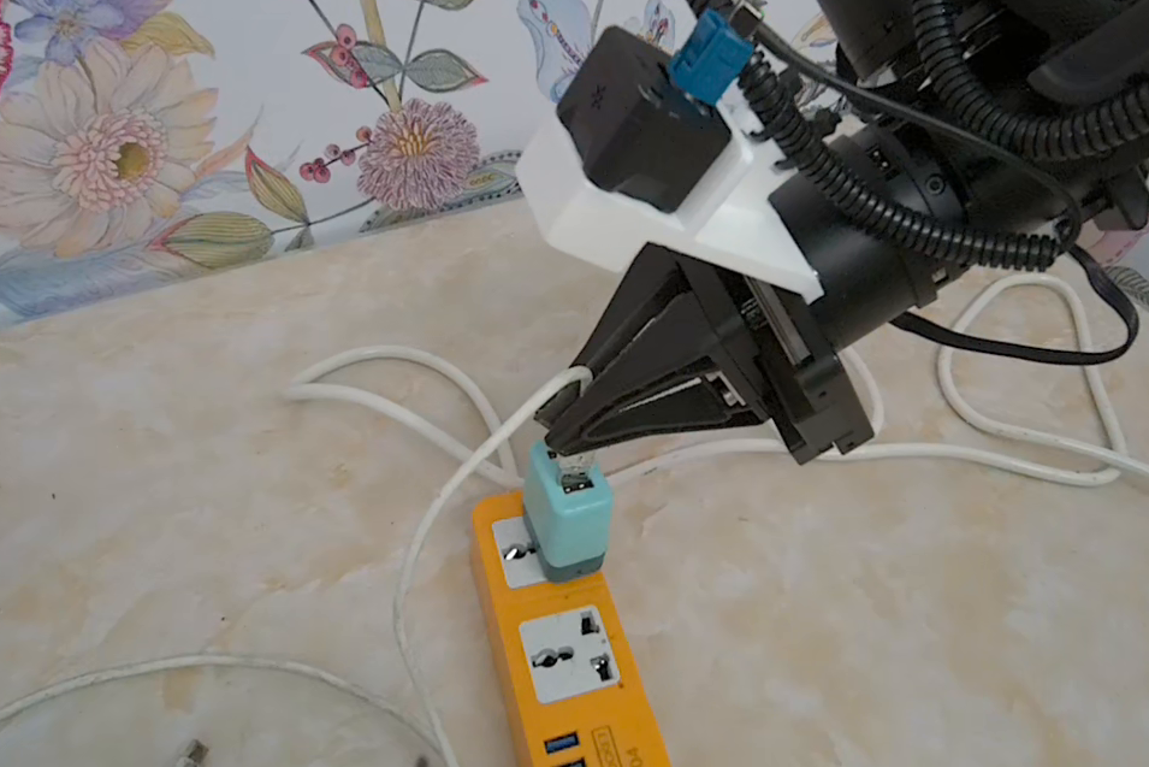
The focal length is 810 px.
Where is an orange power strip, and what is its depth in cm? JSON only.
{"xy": [592, 755], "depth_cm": 29.5}
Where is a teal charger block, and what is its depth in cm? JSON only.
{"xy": [568, 514], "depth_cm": 31.5}
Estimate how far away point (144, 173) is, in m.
0.49
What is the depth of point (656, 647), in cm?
36.3
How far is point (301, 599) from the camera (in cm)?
36.1
